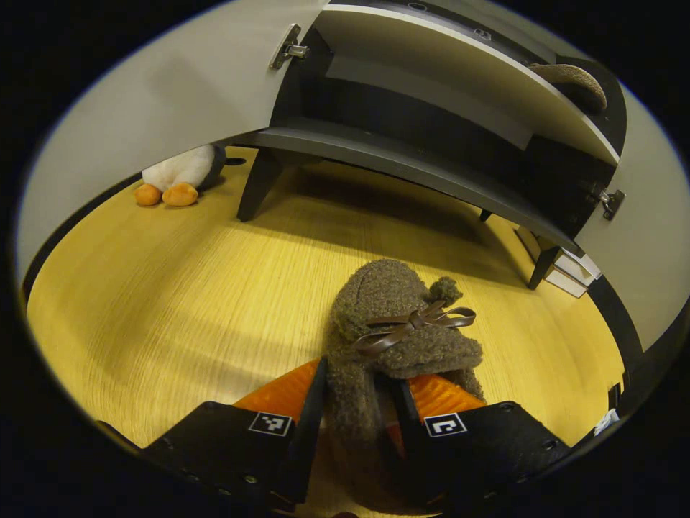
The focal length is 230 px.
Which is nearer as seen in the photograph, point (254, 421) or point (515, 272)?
point (254, 421)

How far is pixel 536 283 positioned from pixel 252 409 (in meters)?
0.412

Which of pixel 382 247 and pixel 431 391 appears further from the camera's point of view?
pixel 382 247

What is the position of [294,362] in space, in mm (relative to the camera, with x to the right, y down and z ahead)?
(-36, 79, 139)

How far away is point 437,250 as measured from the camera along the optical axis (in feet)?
1.007

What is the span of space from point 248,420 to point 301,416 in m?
0.022

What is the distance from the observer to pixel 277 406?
0.074 m

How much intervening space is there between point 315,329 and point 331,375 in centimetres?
6.3

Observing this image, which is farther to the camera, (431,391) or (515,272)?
(515,272)

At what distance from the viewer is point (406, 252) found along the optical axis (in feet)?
0.915

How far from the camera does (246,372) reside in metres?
0.124

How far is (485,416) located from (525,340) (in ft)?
0.749

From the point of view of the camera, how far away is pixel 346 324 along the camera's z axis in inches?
5.14

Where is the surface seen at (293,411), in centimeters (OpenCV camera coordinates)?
(-2.3, 6.9, 7.2)

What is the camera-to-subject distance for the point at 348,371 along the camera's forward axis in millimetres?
102

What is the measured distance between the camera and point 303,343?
0.505 feet

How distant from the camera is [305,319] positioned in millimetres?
171
